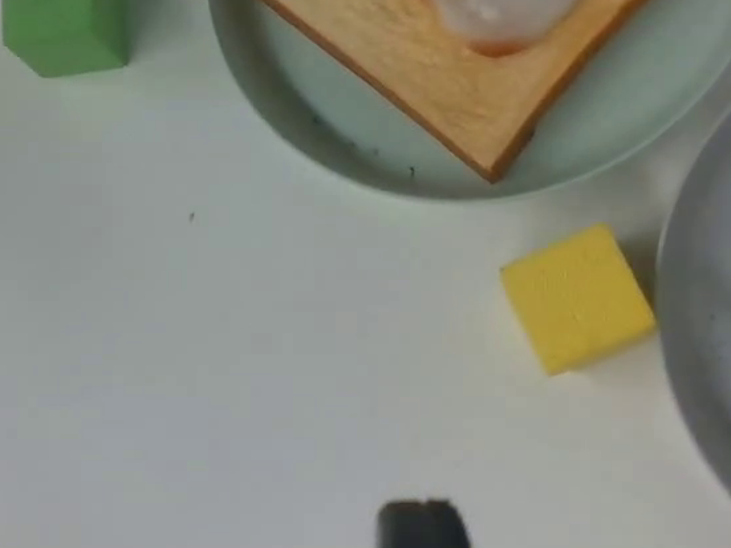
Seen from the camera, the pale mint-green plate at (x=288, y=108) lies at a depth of 16.8 inches.
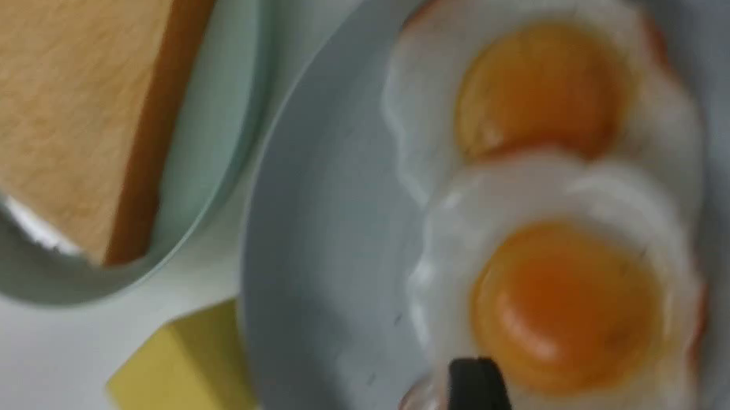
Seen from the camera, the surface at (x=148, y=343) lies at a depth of 8.2 inches.
